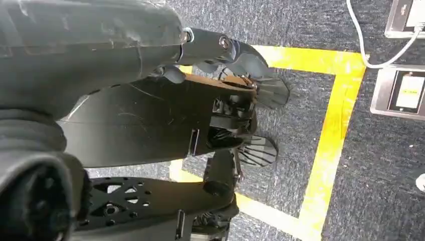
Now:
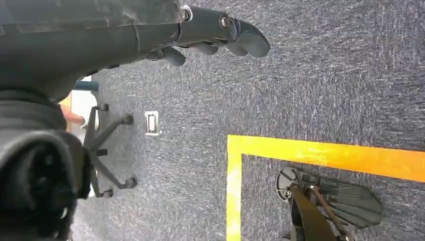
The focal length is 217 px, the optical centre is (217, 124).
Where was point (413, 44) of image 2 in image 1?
out of view
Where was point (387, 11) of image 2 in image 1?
out of view
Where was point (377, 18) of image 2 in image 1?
out of view
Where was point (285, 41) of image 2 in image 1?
out of view
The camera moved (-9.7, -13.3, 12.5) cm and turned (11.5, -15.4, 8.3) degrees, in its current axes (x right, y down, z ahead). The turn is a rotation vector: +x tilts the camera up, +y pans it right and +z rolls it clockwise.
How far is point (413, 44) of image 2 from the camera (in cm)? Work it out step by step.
Match in image 1: out of view, so can't triangulate
Estimated depth ≈ 52.6 cm
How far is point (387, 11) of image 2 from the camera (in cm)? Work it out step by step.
Match in image 1: out of view, so can't triangulate
Estimated depth ≈ 55.2 cm
